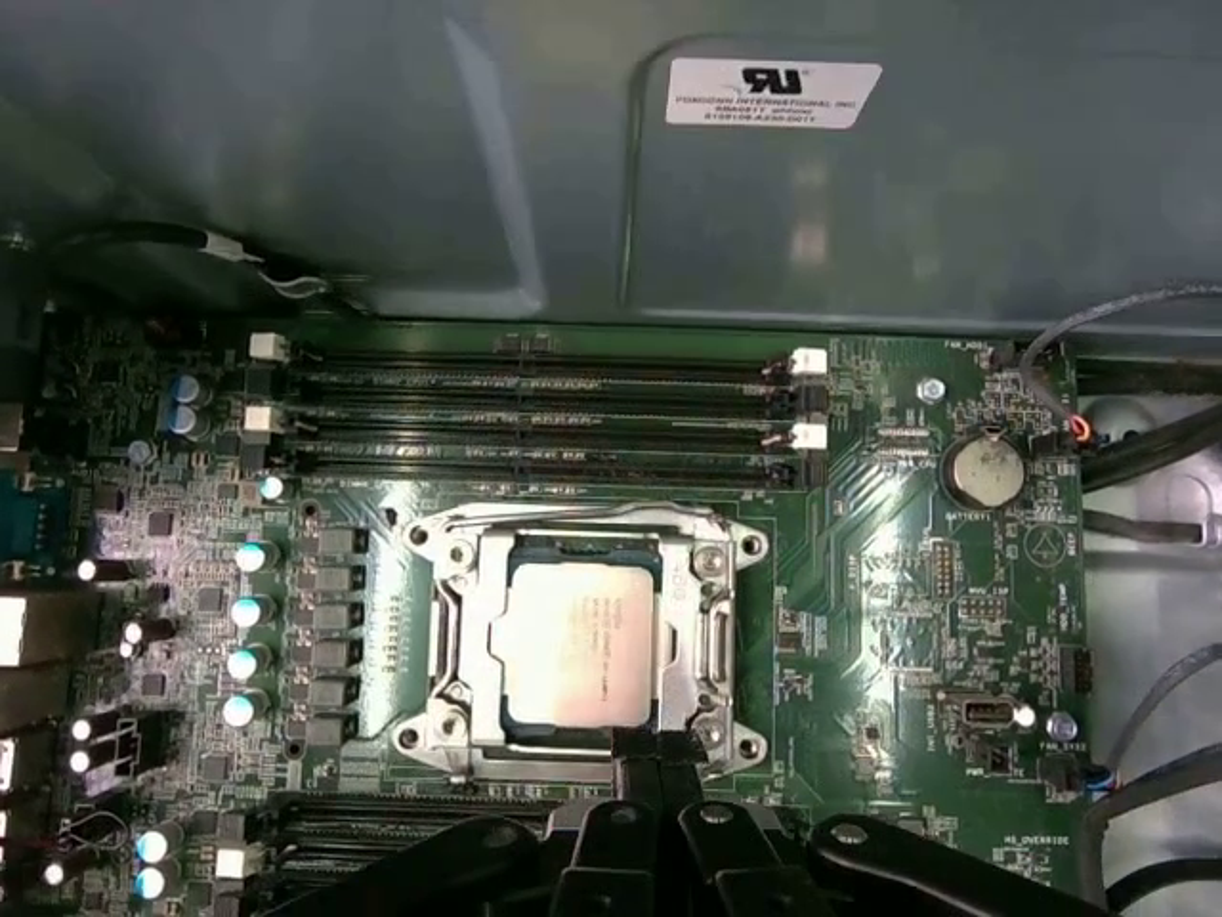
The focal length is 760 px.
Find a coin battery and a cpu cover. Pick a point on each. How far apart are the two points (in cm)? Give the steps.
Coin battery: at (988, 465), depth ≈ 21.1 cm
Cpu cover: at (459, 631), depth ≈ 20.7 cm
Offset across the image ≈ 15.5 cm
Depth offset = 21.1 − 20.7 = 0.4 cm
Straight-line distance = √(offset across the image² + depth offset²) = √(15.5² + 0.4²) = 15.5 cm
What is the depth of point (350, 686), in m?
0.21
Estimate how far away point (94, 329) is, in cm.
22.1
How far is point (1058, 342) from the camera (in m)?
0.21
